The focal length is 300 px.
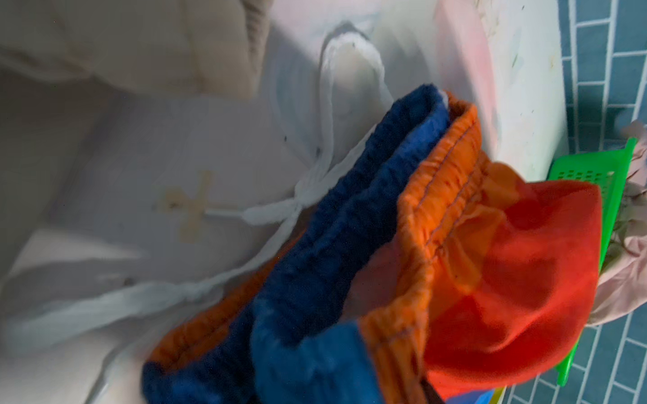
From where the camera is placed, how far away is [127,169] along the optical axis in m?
0.088

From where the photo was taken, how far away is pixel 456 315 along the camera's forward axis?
0.380ft

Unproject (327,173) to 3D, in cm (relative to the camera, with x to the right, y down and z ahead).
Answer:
(0.2, -1.2, 14.2)

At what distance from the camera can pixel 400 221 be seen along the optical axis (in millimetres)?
93

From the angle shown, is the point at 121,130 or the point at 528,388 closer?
the point at 121,130

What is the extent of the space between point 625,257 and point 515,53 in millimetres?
333

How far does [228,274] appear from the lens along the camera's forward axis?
0.383ft

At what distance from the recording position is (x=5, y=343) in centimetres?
7.7

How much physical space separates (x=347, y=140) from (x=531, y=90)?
0.322 metres

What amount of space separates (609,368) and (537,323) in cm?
79.2

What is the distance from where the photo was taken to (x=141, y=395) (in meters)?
0.102

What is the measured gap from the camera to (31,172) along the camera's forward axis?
0.247 ft

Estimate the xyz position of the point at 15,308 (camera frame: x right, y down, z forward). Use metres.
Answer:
(-0.075, 0.024, 0.078)

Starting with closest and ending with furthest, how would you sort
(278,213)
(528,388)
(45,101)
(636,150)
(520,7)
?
1. (45,101)
2. (278,213)
3. (520,7)
4. (636,150)
5. (528,388)

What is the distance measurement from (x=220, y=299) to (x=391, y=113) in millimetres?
99

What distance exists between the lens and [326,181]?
14.3 cm

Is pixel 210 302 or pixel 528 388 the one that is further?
pixel 528 388

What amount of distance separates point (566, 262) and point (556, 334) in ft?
0.097

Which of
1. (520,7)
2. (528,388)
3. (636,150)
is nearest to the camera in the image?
(520,7)

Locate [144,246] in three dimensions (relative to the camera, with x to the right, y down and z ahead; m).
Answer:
(-0.054, 0.013, 0.095)

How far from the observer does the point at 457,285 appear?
11.6cm

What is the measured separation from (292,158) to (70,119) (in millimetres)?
68

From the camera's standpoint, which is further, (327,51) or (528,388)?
(528,388)
